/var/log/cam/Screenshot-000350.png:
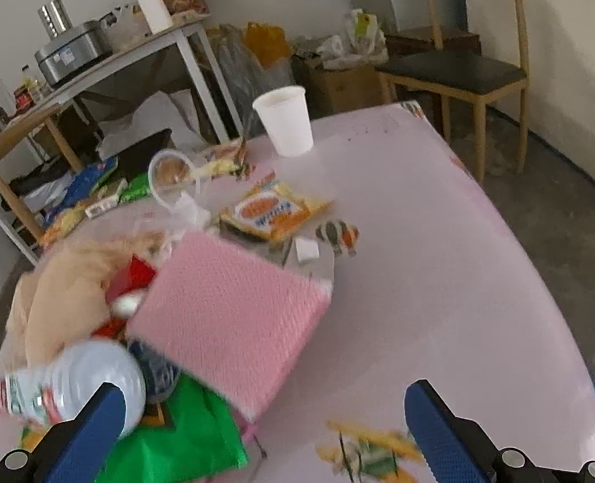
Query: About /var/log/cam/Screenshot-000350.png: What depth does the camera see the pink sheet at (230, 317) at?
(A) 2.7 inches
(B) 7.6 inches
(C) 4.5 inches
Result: B
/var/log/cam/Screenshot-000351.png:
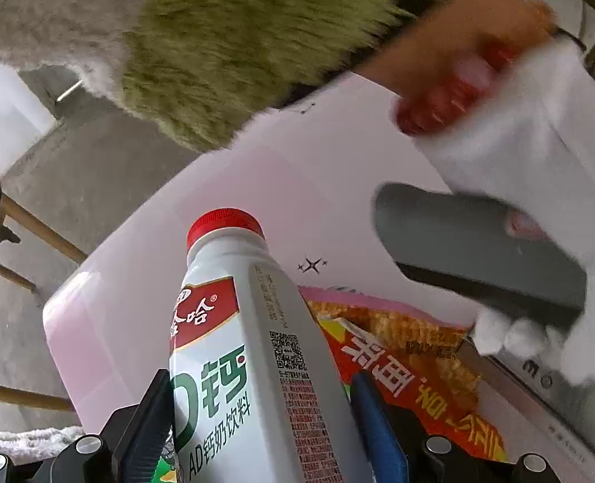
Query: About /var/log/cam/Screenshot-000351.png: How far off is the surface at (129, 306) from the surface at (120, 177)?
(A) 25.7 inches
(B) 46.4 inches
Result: B
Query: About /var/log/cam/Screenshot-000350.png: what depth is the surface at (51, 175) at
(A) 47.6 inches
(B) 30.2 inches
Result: A
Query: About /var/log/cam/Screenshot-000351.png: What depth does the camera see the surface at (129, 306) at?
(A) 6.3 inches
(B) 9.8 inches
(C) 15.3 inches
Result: B
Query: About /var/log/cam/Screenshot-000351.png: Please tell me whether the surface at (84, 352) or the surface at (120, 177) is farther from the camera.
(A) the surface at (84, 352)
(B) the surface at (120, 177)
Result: B
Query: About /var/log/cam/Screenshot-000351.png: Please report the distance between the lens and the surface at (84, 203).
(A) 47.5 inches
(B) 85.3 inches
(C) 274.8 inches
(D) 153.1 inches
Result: A
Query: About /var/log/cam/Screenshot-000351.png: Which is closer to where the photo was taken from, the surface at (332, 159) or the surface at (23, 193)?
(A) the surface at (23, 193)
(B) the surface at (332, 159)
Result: B
